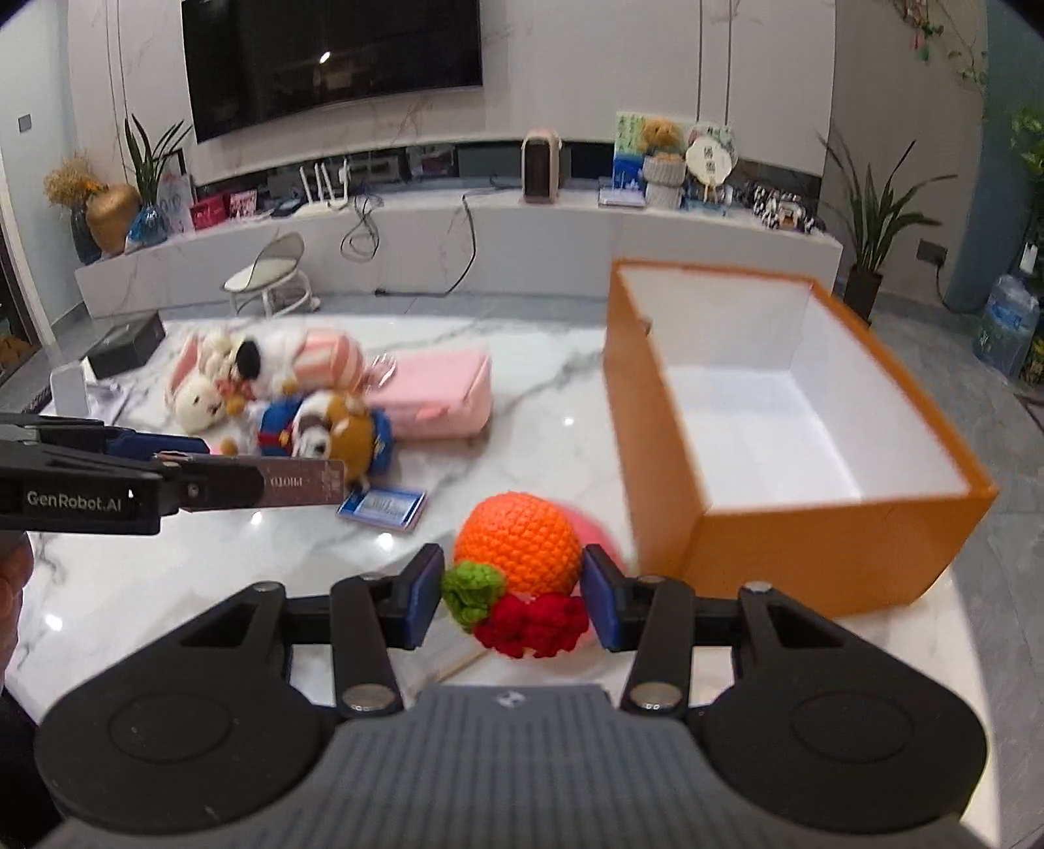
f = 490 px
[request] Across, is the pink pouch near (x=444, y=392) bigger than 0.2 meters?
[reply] no
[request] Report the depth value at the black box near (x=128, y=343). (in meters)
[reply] 0.535 meters.
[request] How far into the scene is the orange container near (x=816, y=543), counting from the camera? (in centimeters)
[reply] That's 20.5 centimeters.
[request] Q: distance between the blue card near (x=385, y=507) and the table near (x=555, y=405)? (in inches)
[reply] About 7.3 inches, straight-line.
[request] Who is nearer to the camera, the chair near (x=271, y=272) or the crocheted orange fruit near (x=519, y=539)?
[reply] The crocheted orange fruit is closer.
